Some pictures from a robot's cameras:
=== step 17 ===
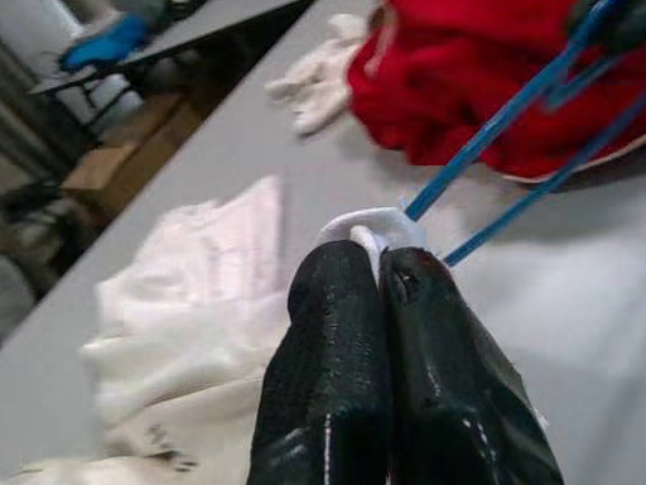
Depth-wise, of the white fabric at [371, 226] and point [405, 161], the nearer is the white fabric at [371, 226].
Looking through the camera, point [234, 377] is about 12in away.
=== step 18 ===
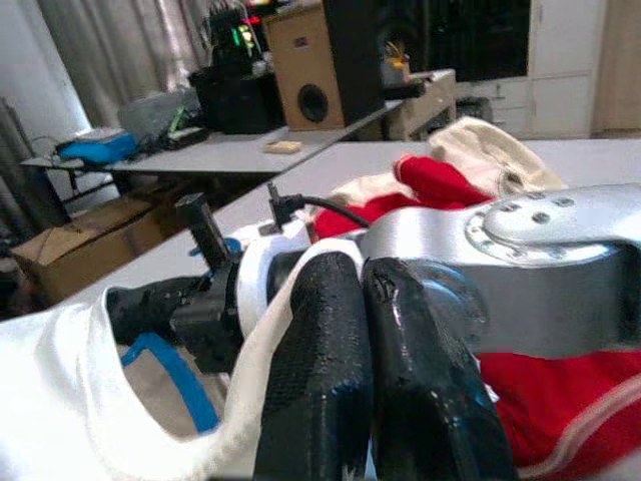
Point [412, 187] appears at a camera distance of 16in.
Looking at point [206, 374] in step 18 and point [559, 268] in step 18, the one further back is point [206, 374] in step 18.
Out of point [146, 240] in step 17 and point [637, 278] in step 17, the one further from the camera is point [146, 240] in step 17.
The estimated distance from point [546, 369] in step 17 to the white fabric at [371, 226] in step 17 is 8in.
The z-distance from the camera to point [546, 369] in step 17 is 10in.
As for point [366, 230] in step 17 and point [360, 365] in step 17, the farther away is point [366, 230] in step 17.
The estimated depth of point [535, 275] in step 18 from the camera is 6in.
